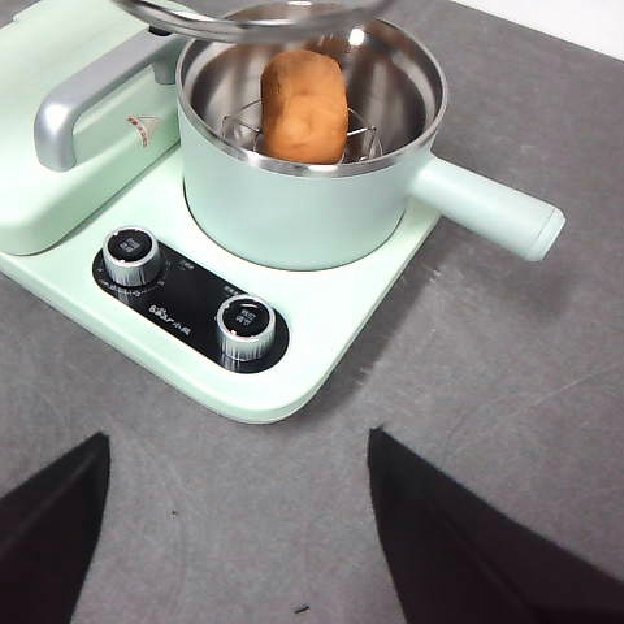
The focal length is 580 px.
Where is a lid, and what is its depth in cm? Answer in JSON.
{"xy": [208, 29], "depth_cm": 30.3}
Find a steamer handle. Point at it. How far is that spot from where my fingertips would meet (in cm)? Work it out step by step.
Where the fingertips would meet: pixel (242, 450), depth ≈ 12.3 cm
Steamer handle: pixel (518, 221), depth ≈ 31.4 cm
Forward = object depth − fingertip depth = 31.4 − 12.3 = 19.1 cm
Right of the fingertips ≈ 14.8 cm
Down from the fingertips ≈ -7.7 cm
Straight-line distance = √(forward² + right² + down²) = √(19.1² + 14.8² + (-7.7)²) = 25.4 cm
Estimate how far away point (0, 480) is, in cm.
34.3
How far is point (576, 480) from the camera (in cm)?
35.4
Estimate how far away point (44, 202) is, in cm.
35.2
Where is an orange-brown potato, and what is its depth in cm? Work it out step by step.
Position in the image: (303, 85)
Edges: (263, 106), (347, 106)
Apparent size = 347 − 263 = 84 px
Physical size ≈ 5.0 cm
Distance = focal length × physical size / apparent size = 580 × 5.0 / 84 = 34.5 cm
